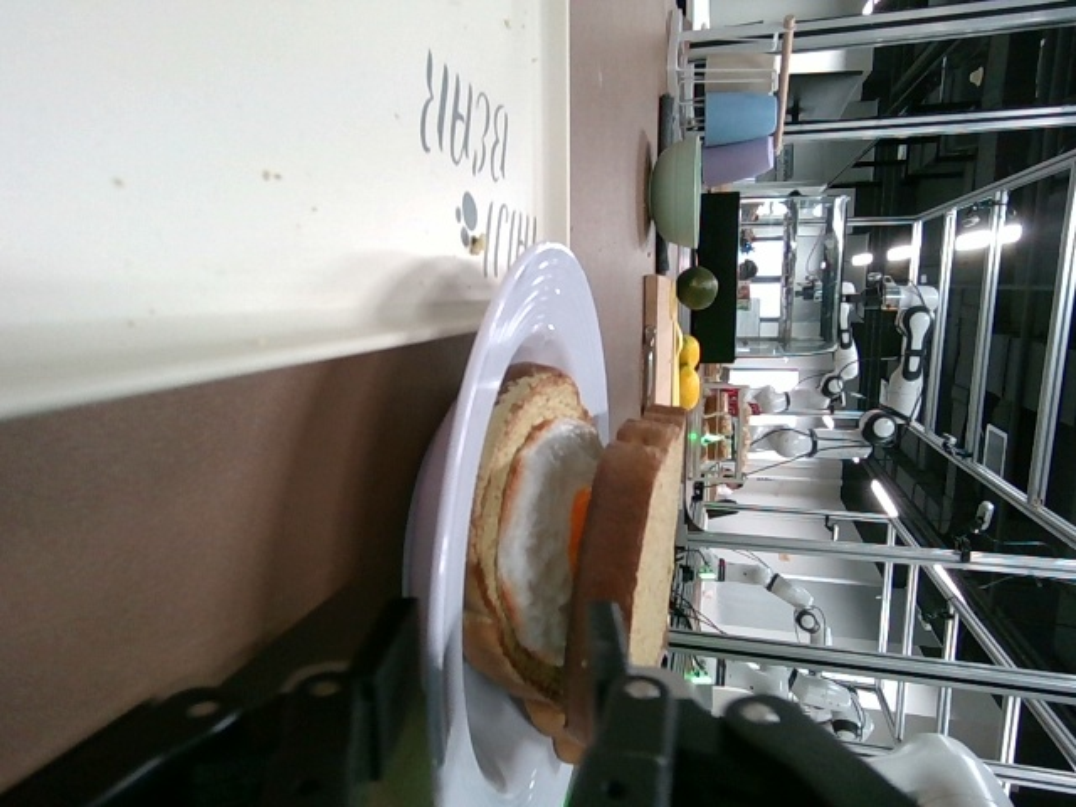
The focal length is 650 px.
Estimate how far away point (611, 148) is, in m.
0.51
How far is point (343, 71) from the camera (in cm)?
15.1
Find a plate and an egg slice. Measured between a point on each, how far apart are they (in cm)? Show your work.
Plate: pixel (491, 757), depth ≈ 21.0 cm
Egg slice: pixel (547, 491), depth ≈ 22.5 cm
Difference in the image plane ≈ 8.6 cm
Depth difference = 22.5 - 21.0 = 1.5 cm
Distance = √(difference in the image plane² + depth difference²) = √(8.6² + 1.5²) = 8.7 cm
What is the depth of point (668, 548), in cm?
26.2
